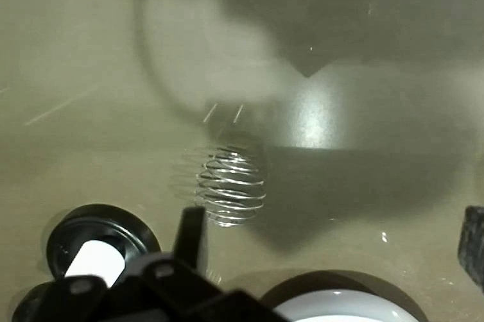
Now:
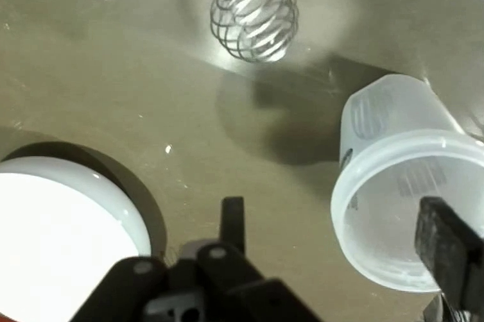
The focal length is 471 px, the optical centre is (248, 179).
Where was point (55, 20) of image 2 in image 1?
[300, 159]
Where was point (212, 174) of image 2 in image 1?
hidden
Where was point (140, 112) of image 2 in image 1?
[393, 221]
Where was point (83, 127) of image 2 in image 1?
[334, 251]
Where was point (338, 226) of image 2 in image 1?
out of view
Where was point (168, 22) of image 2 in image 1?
[414, 128]
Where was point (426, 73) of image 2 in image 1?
out of view
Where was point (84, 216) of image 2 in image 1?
out of view
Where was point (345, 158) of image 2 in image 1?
out of view
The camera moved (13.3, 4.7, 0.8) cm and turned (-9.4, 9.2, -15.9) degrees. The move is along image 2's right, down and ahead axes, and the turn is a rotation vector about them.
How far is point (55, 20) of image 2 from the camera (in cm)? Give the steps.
Same point in image 1: (300, 159)
Lens distortion: small
With the camera's turn undone = (300, 159) rotated by (9.4, -9.2, 15.9) degrees = (240, 86)
Shift in x = 240 − 55 = 185 px
Pixels from centre = 240 − 248 = -8 px
Depth = (focal length × move right − pixels from centre × move ahead) / shift = (471 × 13.3 − (-8) × 0.8) / 185 = (6264.3 − (-6.4)) / 185 = 6270.7 / 185 = 33.9 cm
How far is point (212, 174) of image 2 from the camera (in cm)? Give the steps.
Same point in image 1: hidden, so can't triangulate
Depth by eye ≈ 39.5 cm
